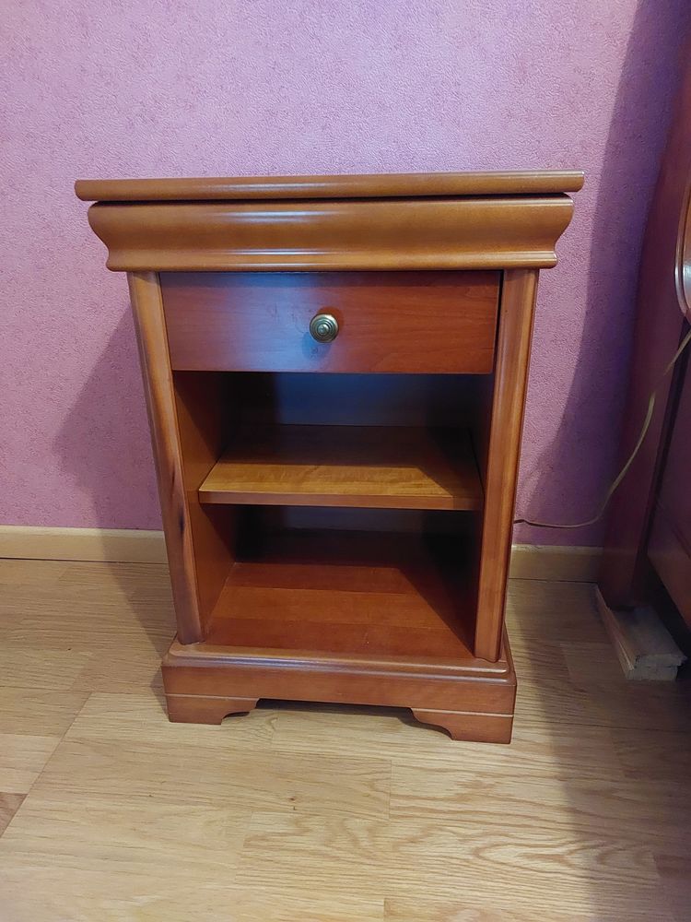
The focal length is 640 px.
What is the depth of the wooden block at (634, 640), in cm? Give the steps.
Edge pixels: (597, 588), (657, 681)
True size ≈ 18.3 cm
Size in pixels = √((657 - 597)² + (681 - 588)²) = 111 px
Distance = focal length × true size / size in pixels = 640 × 18.3 / 111 = 105.5 cm
